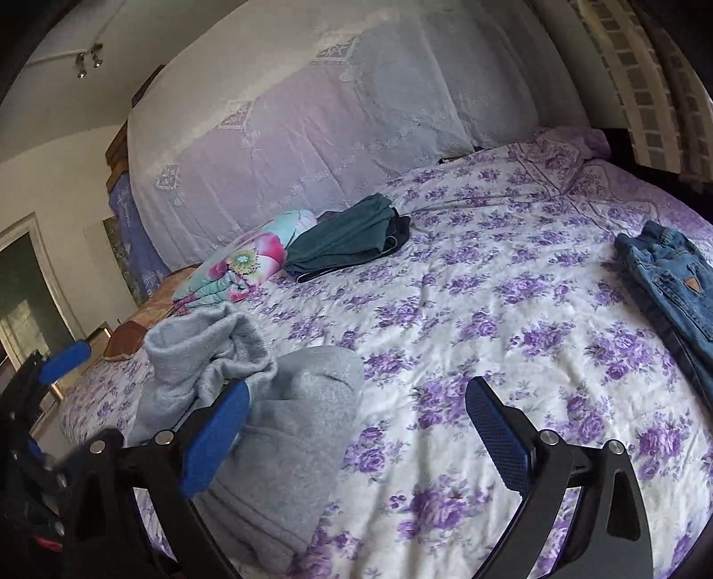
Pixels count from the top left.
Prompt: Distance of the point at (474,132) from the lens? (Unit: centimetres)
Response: 62.9 cm

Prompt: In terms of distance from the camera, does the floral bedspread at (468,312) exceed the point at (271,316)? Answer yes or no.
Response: no

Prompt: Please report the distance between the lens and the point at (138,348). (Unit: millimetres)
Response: 675 mm

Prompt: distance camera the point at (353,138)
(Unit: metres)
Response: 0.767 m

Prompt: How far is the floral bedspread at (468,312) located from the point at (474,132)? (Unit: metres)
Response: 0.640 m

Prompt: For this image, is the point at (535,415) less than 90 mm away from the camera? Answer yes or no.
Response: no

